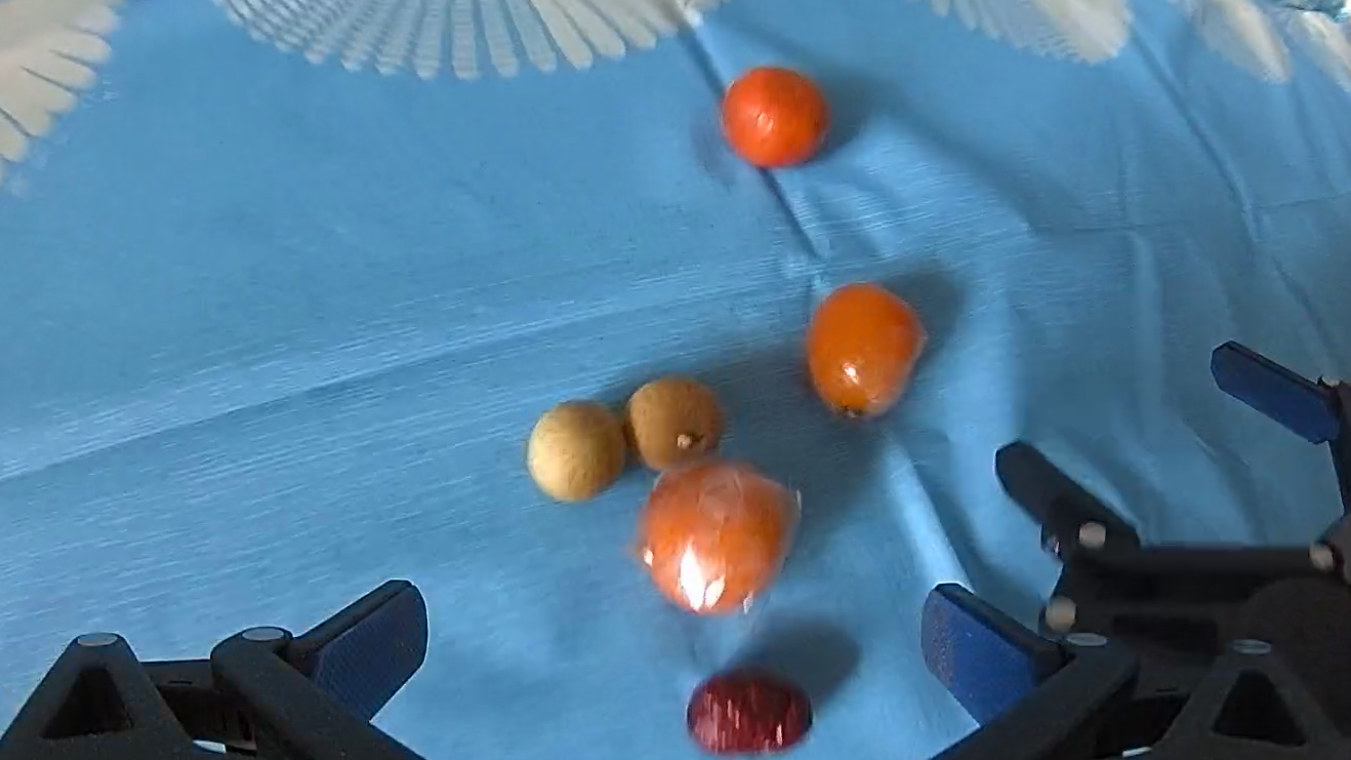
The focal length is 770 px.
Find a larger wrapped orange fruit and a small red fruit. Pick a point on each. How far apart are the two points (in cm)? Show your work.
Larger wrapped orange fruit: pixel (714, 536), depth ≈ 17.1 cm
Small red fruit: pixel (748, 713), depth ≈ 17.0 cm
Difference across the image ≈ 4.4 cm
Depth difference = 17.1 − 17.0 = 0.1 cm
Distance = √(difference across the image² + depth difference²) = √(4.4² + 0.1²) = 4.4 cm
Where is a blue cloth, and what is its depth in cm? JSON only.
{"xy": [292, 295], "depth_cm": 20.2}
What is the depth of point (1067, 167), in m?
0.299
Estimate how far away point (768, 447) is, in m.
0.215
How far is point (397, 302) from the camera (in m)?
0.208
